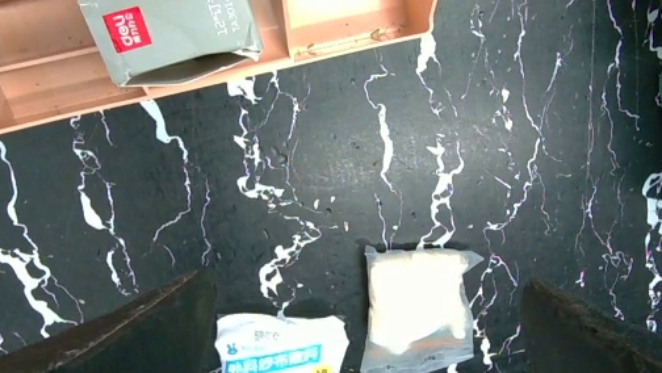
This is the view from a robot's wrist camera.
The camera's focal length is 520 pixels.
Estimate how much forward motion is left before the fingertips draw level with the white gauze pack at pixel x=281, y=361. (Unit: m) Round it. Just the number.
0.08
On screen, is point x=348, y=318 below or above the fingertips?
below
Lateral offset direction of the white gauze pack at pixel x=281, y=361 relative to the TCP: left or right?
left
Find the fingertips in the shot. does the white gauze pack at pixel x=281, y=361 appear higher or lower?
lower
